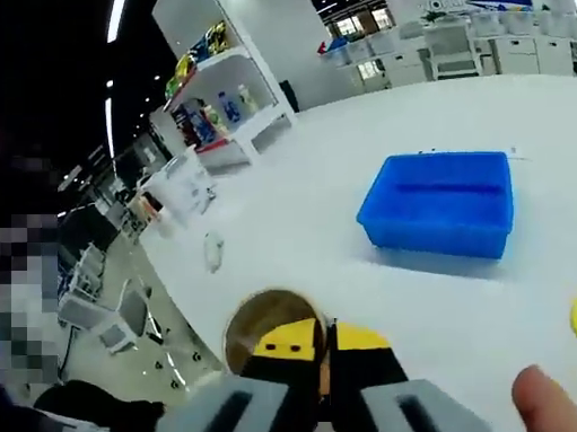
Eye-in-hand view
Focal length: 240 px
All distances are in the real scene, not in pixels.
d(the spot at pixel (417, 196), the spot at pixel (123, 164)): 7.347 m.
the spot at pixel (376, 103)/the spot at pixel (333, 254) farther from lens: The spot at pixel (376, 103).
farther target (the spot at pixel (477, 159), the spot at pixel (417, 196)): The spot at pixel (417, 196).
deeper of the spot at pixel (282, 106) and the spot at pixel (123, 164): The spot at pixel (123, 164).
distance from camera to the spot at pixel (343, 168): 0.622 m.
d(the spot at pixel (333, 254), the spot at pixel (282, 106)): 1.016 m.
